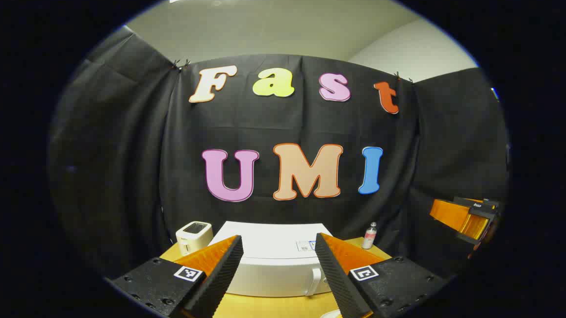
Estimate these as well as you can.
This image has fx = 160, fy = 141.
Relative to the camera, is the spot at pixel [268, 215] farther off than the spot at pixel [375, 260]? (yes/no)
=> yes
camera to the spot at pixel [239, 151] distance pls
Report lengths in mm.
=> approximately 748 millimeters
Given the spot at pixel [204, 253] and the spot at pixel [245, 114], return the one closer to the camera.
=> the spot at pixel [204, 253]
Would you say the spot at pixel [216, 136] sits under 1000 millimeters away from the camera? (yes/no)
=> yes
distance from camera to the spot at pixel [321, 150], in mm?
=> approximately 752 millimeters
